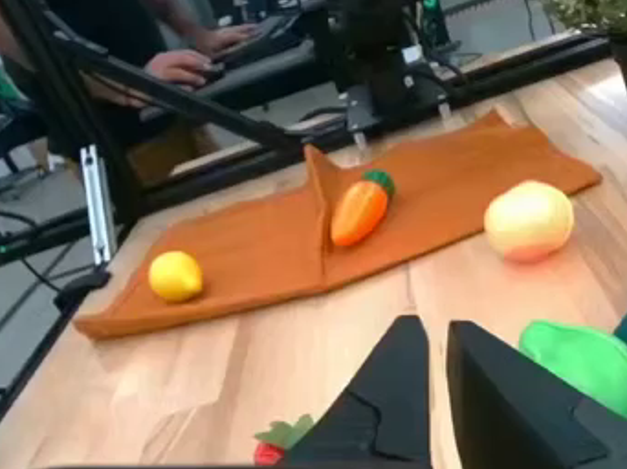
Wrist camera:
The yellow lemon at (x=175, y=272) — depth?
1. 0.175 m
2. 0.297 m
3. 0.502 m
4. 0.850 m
3.
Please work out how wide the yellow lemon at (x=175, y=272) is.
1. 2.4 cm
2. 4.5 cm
2.
